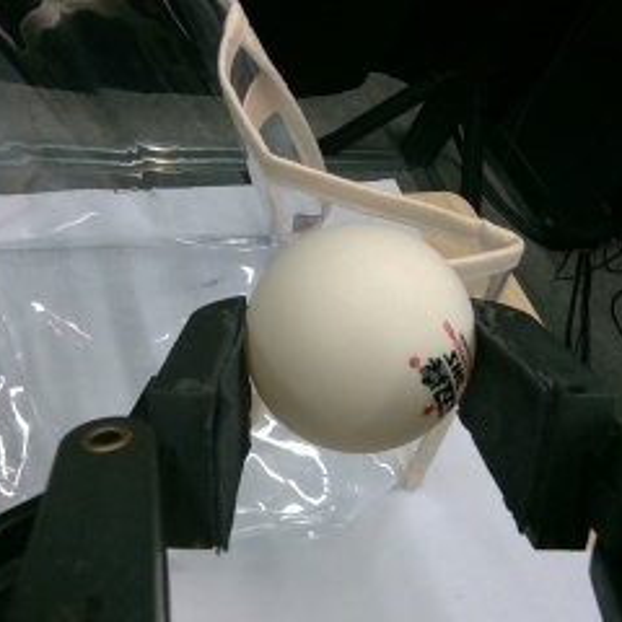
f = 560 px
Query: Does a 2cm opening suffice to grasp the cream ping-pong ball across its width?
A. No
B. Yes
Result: A.
